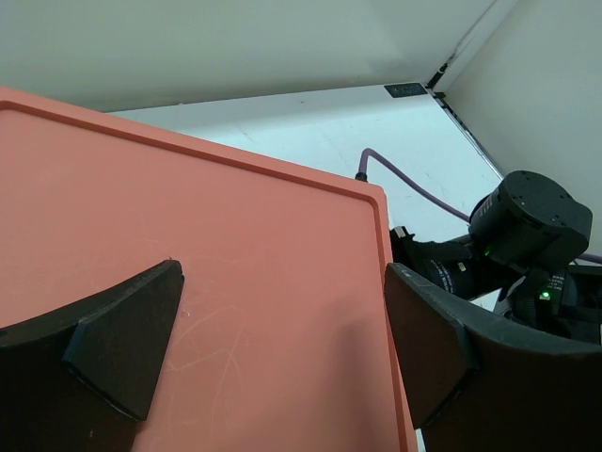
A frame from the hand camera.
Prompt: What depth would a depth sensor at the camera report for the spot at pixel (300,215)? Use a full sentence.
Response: Seen from the camera, the spot at pixel (300,215) lies at a depth of 19.2cm.

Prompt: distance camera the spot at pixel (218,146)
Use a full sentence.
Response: The spot at pixel (218,146) has a depth from the camera of 19.1cm.

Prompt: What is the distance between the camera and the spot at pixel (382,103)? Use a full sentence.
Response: The distance between the lens and the spot at pixel (382,103) is 66.2cm.

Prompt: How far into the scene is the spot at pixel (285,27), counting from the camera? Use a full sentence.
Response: The spot at pixel (285,27) lies at roughly 48.8cm from the camera.

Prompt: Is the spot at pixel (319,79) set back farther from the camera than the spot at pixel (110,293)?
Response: Yes.

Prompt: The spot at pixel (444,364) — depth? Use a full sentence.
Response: In this image, the depth of the spot at pixel (444,364) is roughly 9.0cm.

